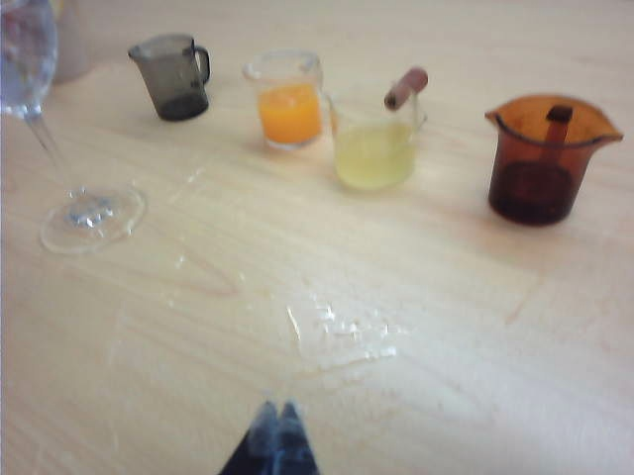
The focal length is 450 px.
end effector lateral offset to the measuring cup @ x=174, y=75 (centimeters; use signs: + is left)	13
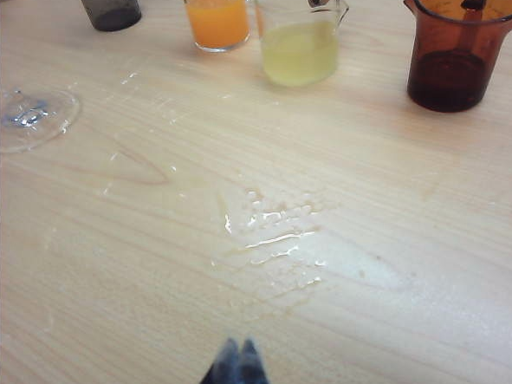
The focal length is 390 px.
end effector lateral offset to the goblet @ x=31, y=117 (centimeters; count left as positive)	18
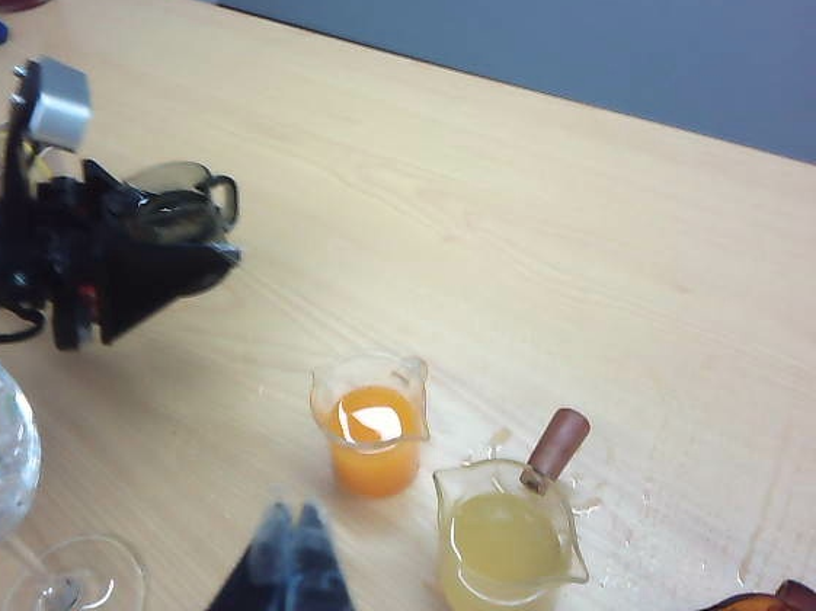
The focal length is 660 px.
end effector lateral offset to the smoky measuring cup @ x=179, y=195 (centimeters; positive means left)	10
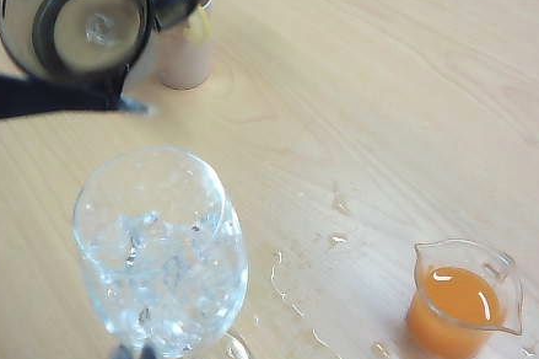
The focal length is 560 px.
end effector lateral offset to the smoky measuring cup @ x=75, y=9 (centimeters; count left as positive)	4
